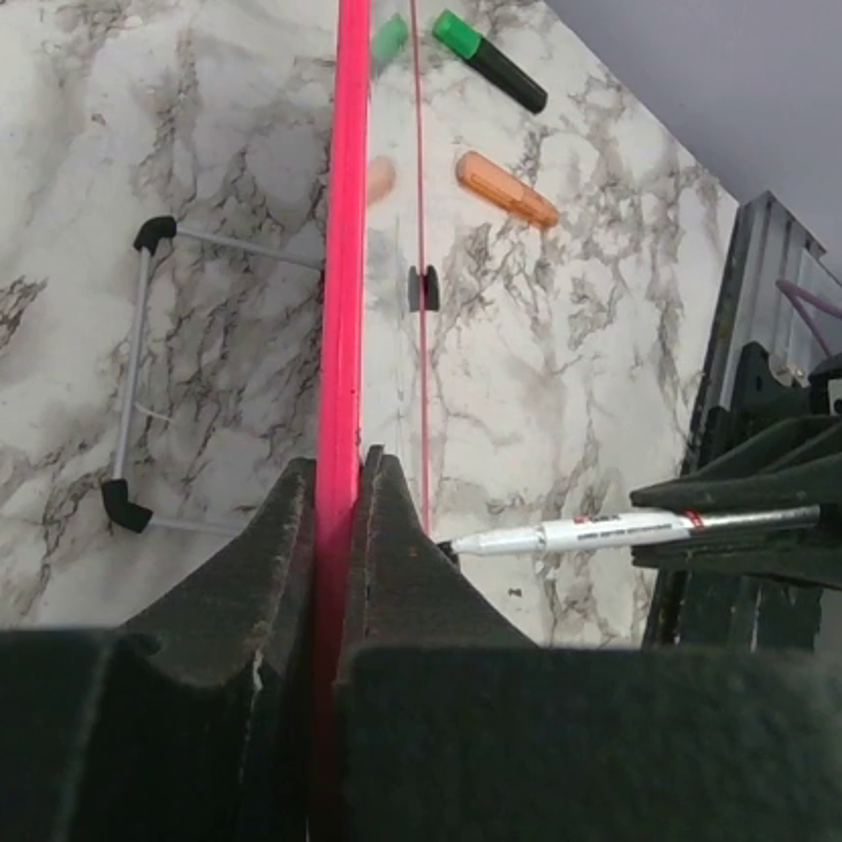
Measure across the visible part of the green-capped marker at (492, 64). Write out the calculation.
True span ≈ 10.6 cm
Opposite edges: (436, 19), (543, 106)
Apparent span = √((543 − 436)² + (106 − 19)²) = 138 px
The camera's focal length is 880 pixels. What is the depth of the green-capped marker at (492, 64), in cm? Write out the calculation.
Depth = focal length × true span / apparent span = 880 × 10.6 / 138 = 67.6 cm
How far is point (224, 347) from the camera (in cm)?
42.9
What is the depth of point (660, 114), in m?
0.833
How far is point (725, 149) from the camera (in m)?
0.831
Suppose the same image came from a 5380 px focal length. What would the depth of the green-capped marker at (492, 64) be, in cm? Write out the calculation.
Depth = focal length × true span / apparent span = 5380 × 10.6 / 138 = 413.2 cm
